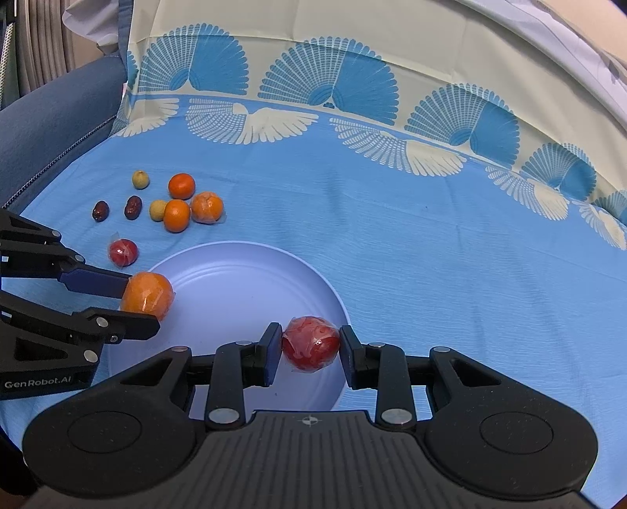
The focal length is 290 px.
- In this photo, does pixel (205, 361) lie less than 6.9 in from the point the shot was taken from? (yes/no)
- Yes.
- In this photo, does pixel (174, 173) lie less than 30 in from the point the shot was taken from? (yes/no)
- Yes.
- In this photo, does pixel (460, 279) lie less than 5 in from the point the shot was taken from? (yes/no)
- No.
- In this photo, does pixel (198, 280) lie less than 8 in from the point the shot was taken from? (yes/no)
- No.
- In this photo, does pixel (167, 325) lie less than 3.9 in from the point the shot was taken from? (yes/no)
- No.
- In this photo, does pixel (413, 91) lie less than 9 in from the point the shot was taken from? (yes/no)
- No.
